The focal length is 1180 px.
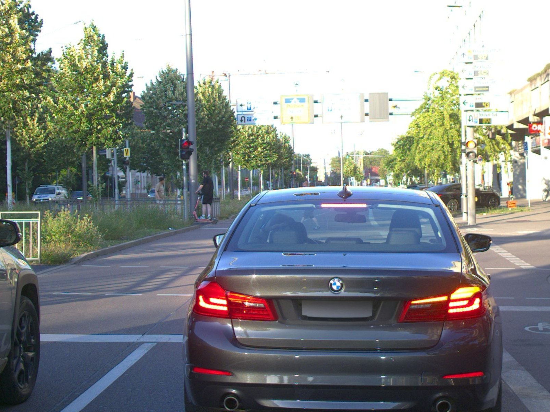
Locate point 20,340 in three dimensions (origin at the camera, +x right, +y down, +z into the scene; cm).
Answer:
(-167, 87, 772)

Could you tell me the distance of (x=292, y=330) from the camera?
585 centimetres

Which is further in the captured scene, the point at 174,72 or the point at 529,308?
the point at 174,72

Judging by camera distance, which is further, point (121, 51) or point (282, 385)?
point (121, 51)

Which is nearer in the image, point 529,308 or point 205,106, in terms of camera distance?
point 529,308

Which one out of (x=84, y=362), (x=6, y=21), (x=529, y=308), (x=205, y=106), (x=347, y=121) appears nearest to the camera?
(x=84, y=362)

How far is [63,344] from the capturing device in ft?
36.1

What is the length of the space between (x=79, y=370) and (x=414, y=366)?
14.1 ft

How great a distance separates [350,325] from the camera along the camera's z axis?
20.0 ft

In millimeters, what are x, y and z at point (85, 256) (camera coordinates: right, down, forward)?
(-3587, 943, 22330)

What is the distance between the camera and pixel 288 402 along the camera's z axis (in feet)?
19.6

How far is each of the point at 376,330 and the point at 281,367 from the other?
526mm

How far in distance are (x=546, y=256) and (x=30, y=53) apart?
12.6m

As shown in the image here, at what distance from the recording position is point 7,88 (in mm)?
27814

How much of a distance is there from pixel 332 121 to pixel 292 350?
231ft

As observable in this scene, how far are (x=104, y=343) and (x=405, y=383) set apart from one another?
558 cm

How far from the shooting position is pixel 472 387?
238 inches

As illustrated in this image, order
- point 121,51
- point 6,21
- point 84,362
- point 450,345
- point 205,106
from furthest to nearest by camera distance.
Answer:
point 205,106 > point 121,51 > point 6,21 > point 84,362 > point 450,345

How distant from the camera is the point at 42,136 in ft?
243

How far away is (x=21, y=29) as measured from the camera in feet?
90.6

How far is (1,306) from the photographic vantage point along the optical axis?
23.1 ft

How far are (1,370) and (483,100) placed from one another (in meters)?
36.5

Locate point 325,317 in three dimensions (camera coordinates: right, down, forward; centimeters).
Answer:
(26, 58, 611)
